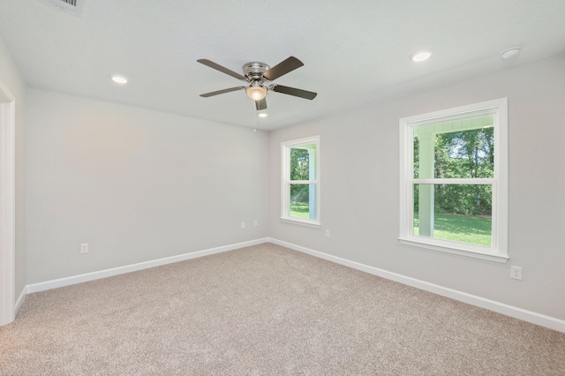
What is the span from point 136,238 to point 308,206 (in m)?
2.93

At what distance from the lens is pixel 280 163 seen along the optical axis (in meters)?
4.92

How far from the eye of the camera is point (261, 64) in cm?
217

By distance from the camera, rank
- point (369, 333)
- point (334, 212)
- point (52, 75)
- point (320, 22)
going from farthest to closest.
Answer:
1. point (334, 212)
2. point (52, 75)
3. point (369, 333)
4. point (320, 22)

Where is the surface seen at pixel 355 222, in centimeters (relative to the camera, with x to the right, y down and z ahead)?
(110, 53, 365)

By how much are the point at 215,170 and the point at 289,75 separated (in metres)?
2.46

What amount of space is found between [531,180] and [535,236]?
520 mm

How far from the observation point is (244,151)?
189 inches

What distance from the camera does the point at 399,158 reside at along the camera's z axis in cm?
314

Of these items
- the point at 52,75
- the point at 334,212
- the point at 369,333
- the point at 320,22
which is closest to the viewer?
the point at 320,22

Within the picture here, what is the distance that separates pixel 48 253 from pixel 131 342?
6.39ft

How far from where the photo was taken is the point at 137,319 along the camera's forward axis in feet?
7.43

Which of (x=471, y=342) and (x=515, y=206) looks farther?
(x=515, y=206)

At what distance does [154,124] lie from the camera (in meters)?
3.69

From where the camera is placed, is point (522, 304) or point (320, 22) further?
point (522, 304)

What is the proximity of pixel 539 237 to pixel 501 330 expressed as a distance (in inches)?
35.5

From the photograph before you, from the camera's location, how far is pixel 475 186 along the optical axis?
2.69 metres

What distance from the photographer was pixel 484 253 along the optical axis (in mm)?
2484

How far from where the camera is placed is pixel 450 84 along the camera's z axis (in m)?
2.70

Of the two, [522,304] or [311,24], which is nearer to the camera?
[311,24]

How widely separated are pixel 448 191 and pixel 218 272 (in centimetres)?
318

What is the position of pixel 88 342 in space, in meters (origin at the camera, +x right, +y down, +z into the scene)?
(-1.55, 1.23, 1.94)

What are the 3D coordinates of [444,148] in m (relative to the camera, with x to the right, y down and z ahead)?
(1.96, -0.47, 2.93)
